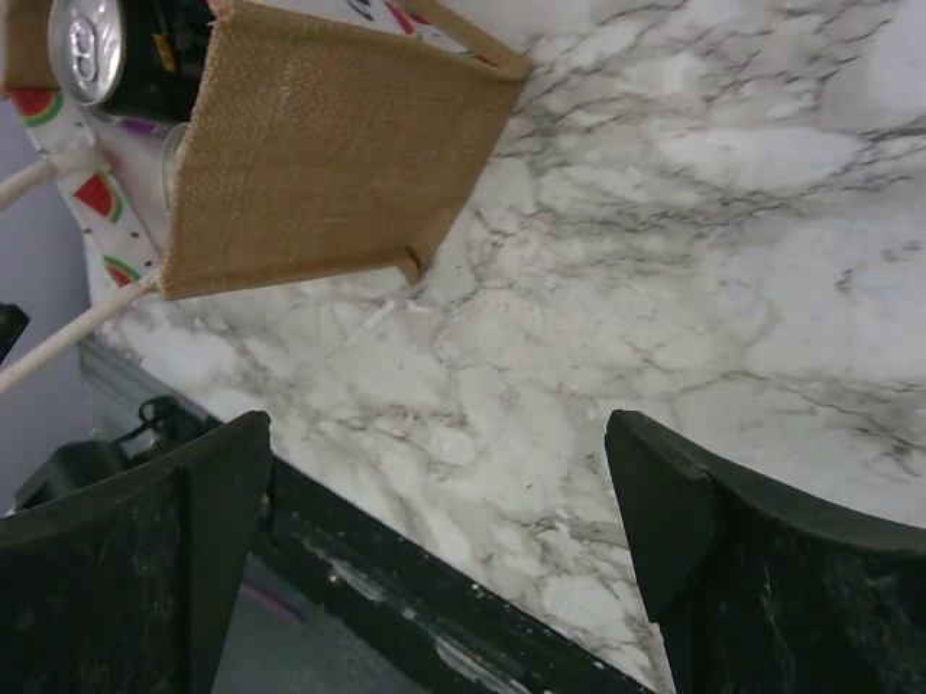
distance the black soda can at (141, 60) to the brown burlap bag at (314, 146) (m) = 0.099
